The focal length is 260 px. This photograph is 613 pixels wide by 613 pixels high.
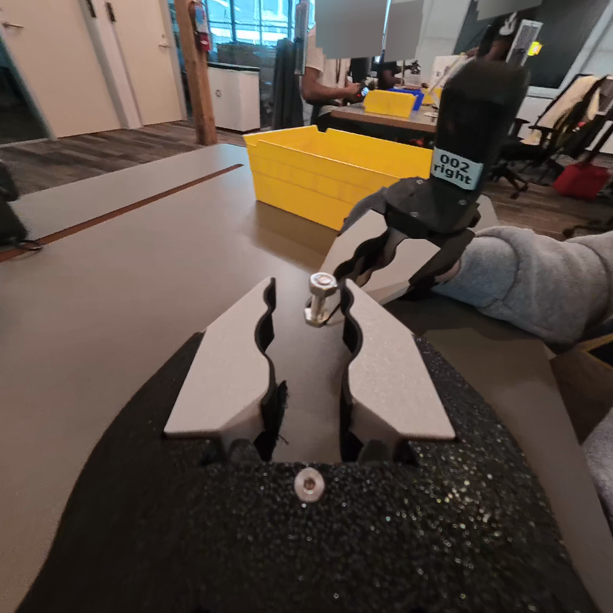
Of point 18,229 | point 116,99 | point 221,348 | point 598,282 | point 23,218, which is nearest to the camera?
point 221,348

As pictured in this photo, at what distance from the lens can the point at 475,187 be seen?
207 mm

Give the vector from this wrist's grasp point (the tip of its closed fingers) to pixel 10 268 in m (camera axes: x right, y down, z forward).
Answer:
(-0.329, -0.027, 0.133)

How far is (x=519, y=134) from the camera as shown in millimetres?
2920

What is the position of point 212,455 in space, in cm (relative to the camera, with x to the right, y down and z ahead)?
(-2.3, 3.6, 6.3)

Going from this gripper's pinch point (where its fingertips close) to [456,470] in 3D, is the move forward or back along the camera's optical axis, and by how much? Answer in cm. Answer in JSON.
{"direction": "back", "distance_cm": 9.6}

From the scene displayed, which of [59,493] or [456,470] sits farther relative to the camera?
[59,493]

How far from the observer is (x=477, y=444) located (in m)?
0.060

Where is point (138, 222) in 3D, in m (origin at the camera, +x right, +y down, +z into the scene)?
(-0.254, -0.127, 0.388)

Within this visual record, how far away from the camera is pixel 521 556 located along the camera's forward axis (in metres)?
0.042

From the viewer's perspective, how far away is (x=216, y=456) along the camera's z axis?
64 mm

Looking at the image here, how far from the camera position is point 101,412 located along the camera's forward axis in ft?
0.598

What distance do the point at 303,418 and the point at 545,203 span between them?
383.2 centimetres

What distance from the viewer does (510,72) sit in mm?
141

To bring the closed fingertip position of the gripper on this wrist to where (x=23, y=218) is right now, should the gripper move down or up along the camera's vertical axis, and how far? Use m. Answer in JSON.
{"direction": "up", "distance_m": 0.110}

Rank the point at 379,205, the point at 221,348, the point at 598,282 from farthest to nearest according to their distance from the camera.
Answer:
the point at 598,282 → the point at 379,205 → the point at 221,348

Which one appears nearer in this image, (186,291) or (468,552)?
(468,552)

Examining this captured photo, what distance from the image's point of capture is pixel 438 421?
65 millimetres

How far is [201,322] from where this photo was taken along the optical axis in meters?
0.252

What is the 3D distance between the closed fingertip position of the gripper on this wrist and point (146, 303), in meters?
0.199

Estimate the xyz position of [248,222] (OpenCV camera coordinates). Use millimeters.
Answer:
(-94, -138, 419)

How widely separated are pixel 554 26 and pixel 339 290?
241.43 inches

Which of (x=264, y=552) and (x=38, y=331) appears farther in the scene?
(x=38, y=331)

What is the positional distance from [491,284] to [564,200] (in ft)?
12.899

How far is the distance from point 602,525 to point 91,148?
13.354 feet

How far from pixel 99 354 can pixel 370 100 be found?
6.445 feet

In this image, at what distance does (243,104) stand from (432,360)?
485.3cm
